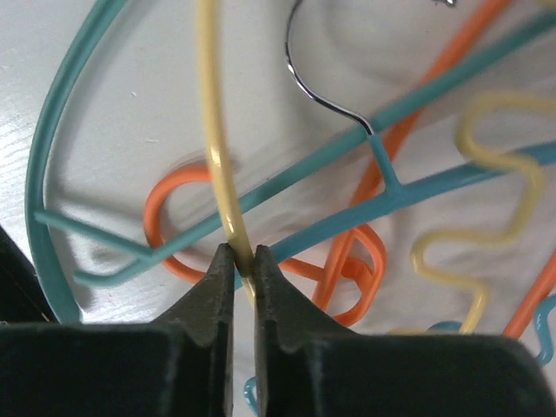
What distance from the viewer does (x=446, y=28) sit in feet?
0.461

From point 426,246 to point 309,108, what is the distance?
8.8 cm

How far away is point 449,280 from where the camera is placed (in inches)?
7.53

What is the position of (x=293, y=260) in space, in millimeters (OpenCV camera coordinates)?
(7, 25, 180)

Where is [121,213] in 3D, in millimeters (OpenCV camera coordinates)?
(-76, 2, 176)

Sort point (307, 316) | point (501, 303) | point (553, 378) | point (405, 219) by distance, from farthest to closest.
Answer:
point (553, 378), point (501, 303), point (405, 219), point (307, 316)

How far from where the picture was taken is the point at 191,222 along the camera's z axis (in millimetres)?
177

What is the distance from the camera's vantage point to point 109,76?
146 millimetres

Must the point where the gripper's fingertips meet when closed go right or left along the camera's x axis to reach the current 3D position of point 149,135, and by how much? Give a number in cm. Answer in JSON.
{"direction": "left", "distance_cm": 4.3}

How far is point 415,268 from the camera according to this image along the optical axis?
189mm

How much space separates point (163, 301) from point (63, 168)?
0.086m

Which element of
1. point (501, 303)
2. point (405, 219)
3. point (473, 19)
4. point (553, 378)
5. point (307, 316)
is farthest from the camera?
point (553, 378)

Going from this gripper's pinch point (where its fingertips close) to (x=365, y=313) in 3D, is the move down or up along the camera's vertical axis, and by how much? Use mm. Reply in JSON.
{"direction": "down", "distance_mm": 35}

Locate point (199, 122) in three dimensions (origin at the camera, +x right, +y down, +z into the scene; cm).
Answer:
(-3.3, -3.6, 15.6)

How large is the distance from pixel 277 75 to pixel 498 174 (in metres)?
0.096

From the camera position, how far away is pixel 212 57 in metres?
0.141

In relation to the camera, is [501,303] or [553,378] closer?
[501,303]

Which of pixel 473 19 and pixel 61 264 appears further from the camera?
pixel 61 264

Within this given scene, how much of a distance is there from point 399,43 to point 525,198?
0.297ft

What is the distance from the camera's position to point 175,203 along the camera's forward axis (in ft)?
0.567

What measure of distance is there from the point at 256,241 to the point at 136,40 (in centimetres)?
10.1

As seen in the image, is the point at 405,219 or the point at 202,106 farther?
the point at 405,219

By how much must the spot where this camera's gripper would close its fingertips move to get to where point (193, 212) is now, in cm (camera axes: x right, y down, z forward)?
(-2.8, -1.5, 2.6)

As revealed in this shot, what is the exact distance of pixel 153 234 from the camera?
17.7 centimetres

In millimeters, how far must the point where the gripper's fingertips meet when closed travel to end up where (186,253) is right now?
49

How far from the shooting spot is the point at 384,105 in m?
0.153

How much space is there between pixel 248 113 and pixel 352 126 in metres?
0.043
